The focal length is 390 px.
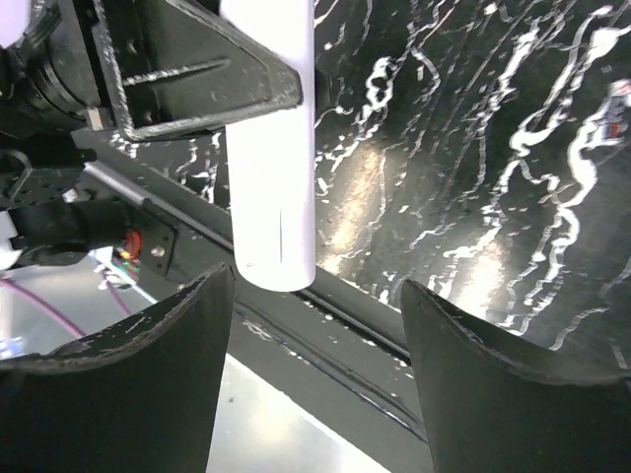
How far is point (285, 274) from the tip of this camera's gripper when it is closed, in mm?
42

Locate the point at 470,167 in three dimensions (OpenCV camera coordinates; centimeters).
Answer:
(12.3, -6.0, 31.4)

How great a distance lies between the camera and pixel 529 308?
312mm

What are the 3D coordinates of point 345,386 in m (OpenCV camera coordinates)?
(0.027, 0.153, 0.404)

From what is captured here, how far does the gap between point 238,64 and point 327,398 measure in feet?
1.169

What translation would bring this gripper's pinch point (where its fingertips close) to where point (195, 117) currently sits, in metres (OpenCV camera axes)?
(-0.051, -0.072, 0.016)

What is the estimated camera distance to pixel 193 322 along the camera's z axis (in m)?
0.108

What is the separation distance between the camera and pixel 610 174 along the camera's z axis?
0.272 metres

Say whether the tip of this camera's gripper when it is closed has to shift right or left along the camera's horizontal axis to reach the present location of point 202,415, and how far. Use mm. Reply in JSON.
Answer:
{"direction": "left", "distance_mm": 33}

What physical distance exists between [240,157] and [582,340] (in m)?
0.295

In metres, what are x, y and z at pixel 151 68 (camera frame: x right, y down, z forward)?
(-0.077, -0.079, 0.175)

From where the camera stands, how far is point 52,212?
404 mm

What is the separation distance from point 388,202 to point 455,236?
2.56 inches

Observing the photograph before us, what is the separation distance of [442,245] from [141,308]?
0.416 metres

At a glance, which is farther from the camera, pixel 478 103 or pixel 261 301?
pixel 261 301

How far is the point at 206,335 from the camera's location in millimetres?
118

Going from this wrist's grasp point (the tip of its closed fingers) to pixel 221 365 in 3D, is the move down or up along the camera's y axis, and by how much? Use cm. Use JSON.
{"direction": "down", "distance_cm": 2.4}

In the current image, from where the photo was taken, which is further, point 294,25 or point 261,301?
point 261,301

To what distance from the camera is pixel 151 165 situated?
1.581ft

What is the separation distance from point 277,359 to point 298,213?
0.298 meters

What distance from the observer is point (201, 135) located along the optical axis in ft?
0.721

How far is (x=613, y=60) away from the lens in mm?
261

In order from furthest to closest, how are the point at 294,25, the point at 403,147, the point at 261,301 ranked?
the point at 261,301, the point at 403,147, the point at 294,25

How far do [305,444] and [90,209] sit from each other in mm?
376

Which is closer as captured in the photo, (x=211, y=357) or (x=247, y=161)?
(x=211, y=357)

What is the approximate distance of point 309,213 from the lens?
0.606 ft

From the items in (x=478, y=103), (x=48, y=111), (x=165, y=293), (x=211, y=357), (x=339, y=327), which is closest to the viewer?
(x=211, y=357)
